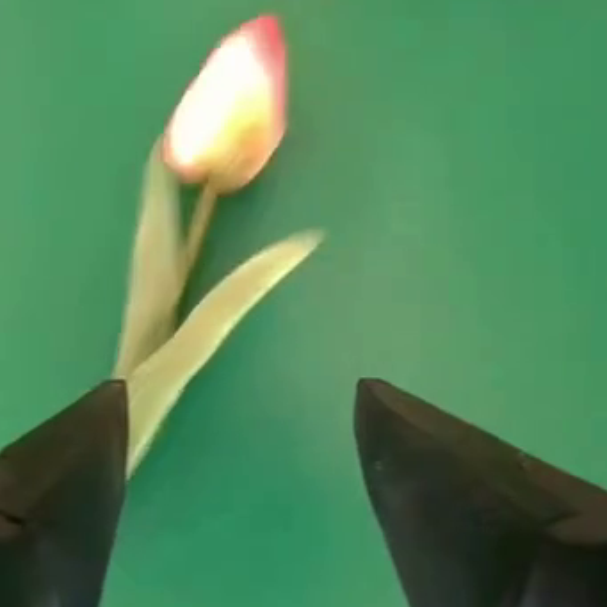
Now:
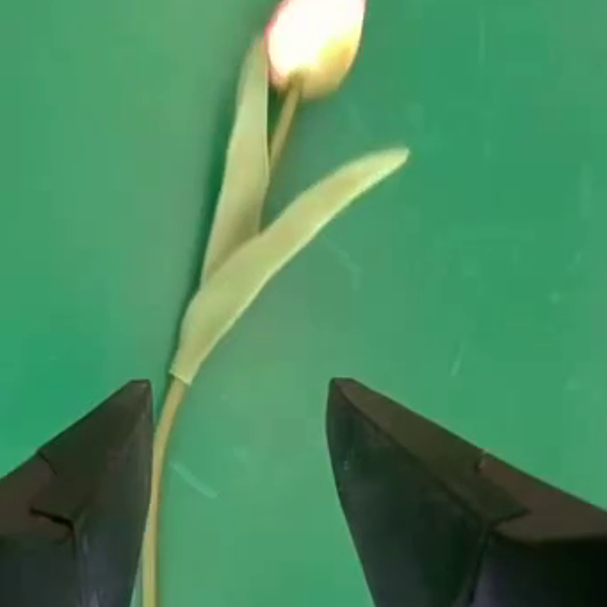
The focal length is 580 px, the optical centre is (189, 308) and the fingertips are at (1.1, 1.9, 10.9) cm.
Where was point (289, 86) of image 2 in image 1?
[203, 180]
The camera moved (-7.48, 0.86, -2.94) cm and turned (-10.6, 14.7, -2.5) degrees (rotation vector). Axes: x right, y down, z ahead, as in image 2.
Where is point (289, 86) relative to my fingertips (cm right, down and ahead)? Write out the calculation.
Same point in image 1: (203, 180)
Lens distortion: small
Without the rotation = (203, 180) rotated by (10.6, -14.7, 2.5) degrees = (56, 53)
Parallax in x = 56 − 289 = -233 px
Pixels from centre = 56 − 189 = -133 px
Depth = (focal length × move right − pixels from centre × move ahead) / parallax = (580 × (-7.48) − (-133) × (-2.94)) / (-233) = (-4338.4 − 391.02) / (-233) = -4729.42 / (-233) = 20.3 cm
Right of the camera = (x − centre x) × depth / focal length = (289 − 189) × 20.3 / 580 = 3.5 cm
Down from the camera = (y − centre y) × depth / focal length = (86 − 308) × 20.3 / 580 = -7.8 cm
From the fingertips = (right, down, depth) − fingertips = (3.5, -7.8, 20.3) − (1.1, 1.9, 10.9) = (2.4, -9.7, 9.4) cm
Between the fingers? no
